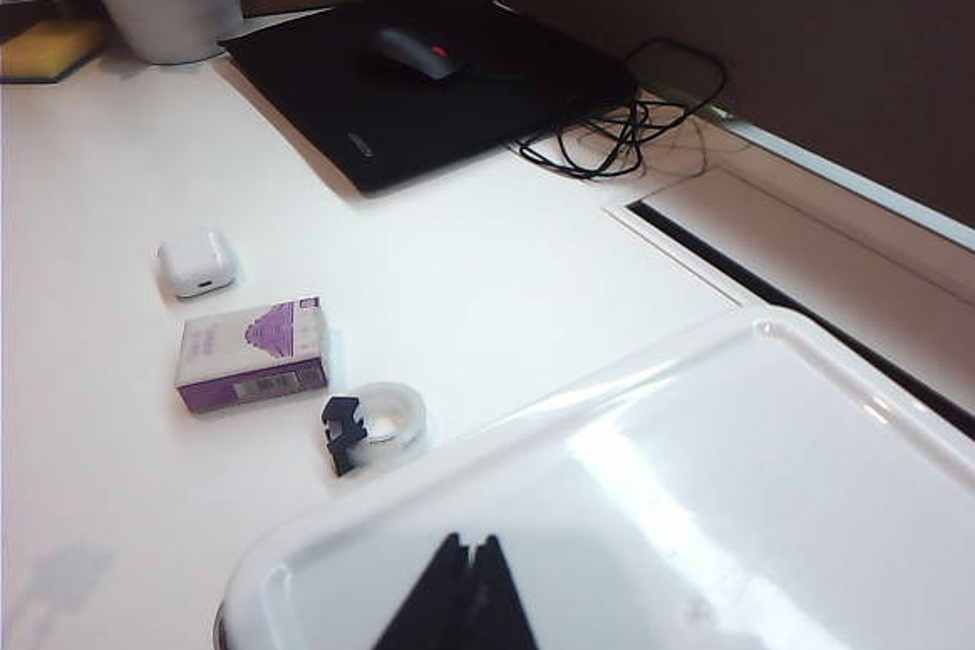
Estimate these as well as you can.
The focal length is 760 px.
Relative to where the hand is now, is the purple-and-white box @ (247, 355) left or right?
Left, judging by the image.
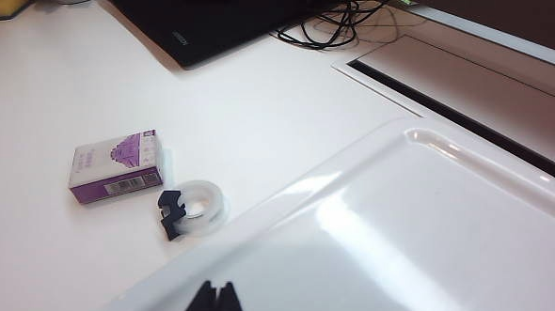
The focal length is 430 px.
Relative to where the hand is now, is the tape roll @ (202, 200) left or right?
Left, judging by the image.
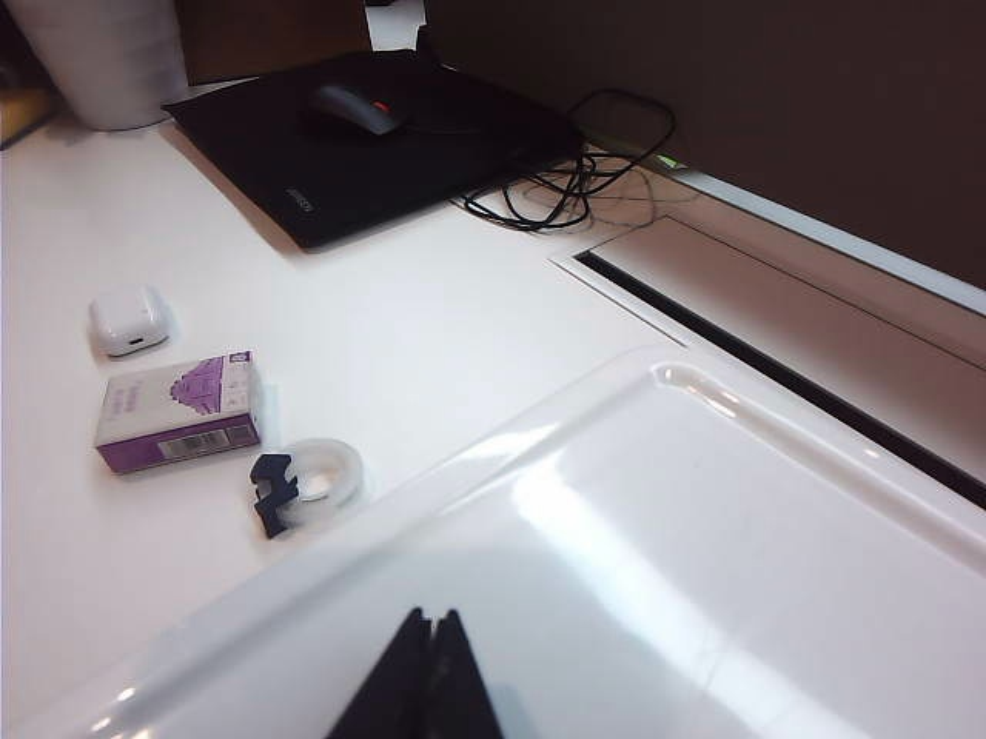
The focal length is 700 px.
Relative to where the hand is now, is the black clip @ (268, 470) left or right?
Left, judging by the image.
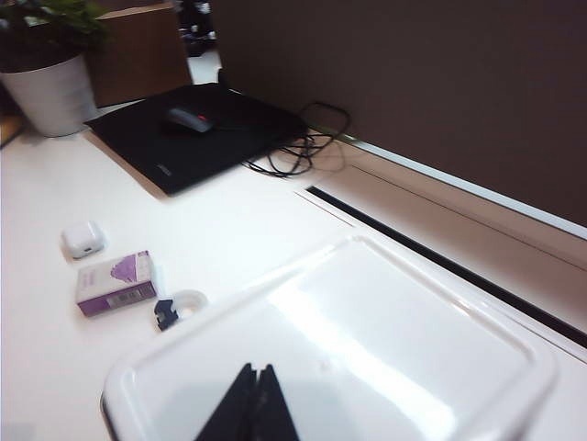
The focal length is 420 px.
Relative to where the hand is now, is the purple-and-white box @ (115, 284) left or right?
Left, judging by the image.
